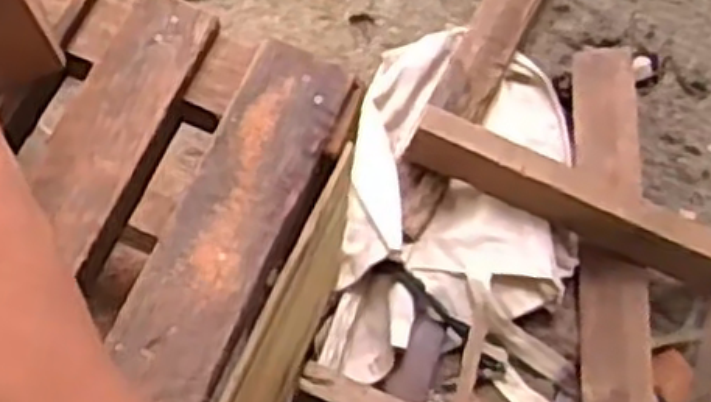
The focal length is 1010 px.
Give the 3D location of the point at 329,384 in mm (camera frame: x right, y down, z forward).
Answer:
(-22, 149, 829)

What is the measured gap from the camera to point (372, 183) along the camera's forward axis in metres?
0.97

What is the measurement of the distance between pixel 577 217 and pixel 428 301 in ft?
0.53

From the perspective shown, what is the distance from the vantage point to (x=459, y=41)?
3.420 feet

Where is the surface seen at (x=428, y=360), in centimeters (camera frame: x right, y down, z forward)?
(6.7, 14.6, 94.0)

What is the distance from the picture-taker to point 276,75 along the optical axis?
61.9cm

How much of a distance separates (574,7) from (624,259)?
0.29 m

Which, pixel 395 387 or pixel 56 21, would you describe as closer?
pixel 56 21

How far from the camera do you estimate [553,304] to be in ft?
3.13

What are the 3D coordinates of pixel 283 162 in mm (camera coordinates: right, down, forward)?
(-43, -23, 605)

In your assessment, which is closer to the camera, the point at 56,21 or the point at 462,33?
the point at 56,21

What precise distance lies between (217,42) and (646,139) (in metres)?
0.59

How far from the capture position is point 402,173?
3.205ft

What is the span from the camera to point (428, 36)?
41.79 inches

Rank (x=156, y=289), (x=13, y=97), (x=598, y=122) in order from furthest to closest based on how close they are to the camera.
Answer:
(x=598, y=122)
(x=13, y=97)
(x=156, y=289)

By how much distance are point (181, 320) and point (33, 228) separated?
28.8cm

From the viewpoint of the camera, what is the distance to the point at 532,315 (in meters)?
1.00

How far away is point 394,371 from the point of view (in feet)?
3.06

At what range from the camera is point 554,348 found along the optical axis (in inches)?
38.84

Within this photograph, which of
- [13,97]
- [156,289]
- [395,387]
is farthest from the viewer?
[395,387]

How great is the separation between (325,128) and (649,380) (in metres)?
0.50

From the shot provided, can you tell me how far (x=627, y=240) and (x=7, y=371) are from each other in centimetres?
82.6

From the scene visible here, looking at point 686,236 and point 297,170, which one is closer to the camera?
point 297,170
